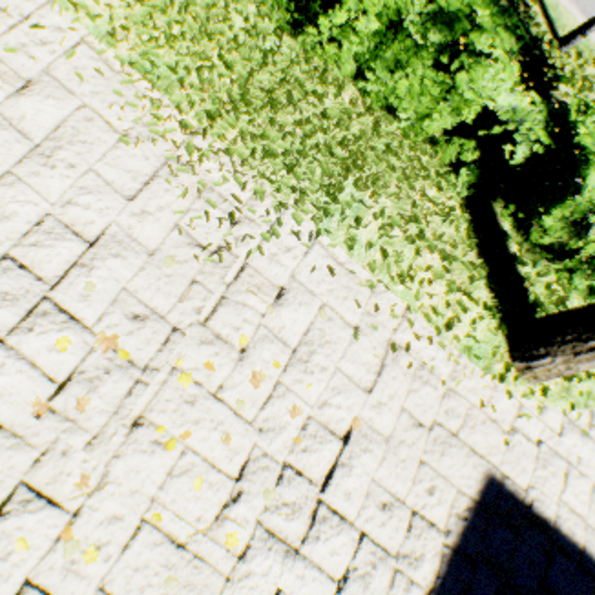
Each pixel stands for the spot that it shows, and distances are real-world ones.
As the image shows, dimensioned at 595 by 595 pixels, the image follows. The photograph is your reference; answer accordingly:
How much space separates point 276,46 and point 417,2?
1400 mm

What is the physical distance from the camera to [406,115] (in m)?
5.72

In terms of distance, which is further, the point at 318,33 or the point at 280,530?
the point at 318,33

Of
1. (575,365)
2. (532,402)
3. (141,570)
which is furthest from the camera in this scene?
(532,402)

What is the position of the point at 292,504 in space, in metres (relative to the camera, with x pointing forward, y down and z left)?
(4.58, 1.49, 0.03)

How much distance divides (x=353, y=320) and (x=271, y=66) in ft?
8.16

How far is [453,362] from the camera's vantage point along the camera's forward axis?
5656 millimetres

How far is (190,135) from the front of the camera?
4768 millimetres

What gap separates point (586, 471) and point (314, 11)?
541 centimetres

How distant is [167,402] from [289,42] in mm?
3518

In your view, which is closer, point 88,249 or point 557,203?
point 88,249

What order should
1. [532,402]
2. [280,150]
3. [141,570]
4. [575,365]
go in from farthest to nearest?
[532,402] > [575,365] > [280,150] > [141,570]

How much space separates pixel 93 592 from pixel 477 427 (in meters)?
3.45

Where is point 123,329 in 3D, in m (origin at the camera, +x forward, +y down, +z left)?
(4.20, 0.20, 1.23)

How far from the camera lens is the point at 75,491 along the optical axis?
3.88 meters

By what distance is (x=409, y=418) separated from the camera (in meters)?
5.27

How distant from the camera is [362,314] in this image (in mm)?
5252

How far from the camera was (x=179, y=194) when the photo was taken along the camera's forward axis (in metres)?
4.62

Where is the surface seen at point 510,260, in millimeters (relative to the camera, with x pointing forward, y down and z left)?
(6396, -437, -2335)

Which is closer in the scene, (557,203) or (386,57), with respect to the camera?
(386,57)

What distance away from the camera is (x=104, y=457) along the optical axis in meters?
4.00

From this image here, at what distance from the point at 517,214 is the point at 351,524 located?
12.8 feet

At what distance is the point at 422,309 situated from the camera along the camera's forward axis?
18.4 feet
